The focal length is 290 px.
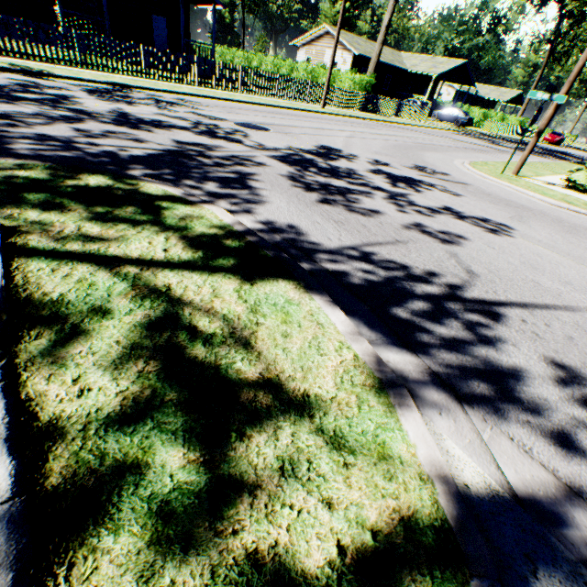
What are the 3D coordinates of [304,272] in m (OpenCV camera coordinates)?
(0.11, -0.19, 2.71)

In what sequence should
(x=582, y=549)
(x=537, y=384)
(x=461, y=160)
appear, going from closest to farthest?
(x=582, y=549), (x=537, y=384), (x=461, y=160)

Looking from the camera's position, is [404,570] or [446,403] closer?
[404,570]

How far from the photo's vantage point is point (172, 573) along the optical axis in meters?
1.01

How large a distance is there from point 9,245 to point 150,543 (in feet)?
7.90

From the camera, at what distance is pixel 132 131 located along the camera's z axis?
19.4 feet

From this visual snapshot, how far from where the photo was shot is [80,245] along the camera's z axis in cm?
242

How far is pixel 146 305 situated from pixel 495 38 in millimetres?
100976

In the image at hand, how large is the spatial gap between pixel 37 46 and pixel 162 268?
15533mm

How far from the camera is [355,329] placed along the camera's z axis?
220 cm

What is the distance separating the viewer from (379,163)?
311 inches

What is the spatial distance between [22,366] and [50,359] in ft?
0.38

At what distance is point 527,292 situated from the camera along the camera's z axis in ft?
11.2

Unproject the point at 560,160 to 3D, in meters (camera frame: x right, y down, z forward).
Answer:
(20.05, -10.01, 22.02)

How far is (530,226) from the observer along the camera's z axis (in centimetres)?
576

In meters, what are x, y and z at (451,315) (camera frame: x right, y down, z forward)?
(1.48, 0.20, 2.74)

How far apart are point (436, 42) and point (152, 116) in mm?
89966

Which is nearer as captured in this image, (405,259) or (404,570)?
(404,570)

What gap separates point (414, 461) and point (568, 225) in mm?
7656

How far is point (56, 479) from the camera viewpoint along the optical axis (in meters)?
1.16

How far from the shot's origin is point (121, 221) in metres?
2.84

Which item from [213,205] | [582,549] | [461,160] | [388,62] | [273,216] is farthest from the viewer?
[388,62]

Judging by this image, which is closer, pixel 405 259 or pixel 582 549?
pixel 582 549
